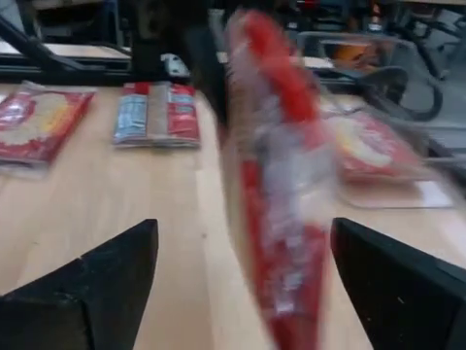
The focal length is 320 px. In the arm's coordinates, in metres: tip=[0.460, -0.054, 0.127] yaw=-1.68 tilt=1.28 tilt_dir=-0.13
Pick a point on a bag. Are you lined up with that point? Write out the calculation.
Bag: pixel (279, 185)
Going straight down, the gripper lands at: (244, 229)
Gap right in the image ≈ 0.010 m
Gap up in the image ≈ 0.006 m
Image right, in the arm's axes = (cos(yaw), sin(yaw)) = (cos(-1.68), sin(-1.68)) = (-0.109, -0.994)
Image up, in the arm's axes = (-sin(yaw), cos(yaw)) = (0.994, -0.109)
Move = gap right · image right + gap up · image up = 0.010 · (-0.109, -0.994) + 0.006 · (0.994, -0.109) = (0.005, -0.011) m
New position = tip + move = (0.460, -0.054) + (0.005, -0.011) = (0.465, -0.065) m
Length of the move = √(0.005² + (-0.011)²) = 0.012 m
Lined up (within 0.02 m)? 0.012 < 0.02, so yes
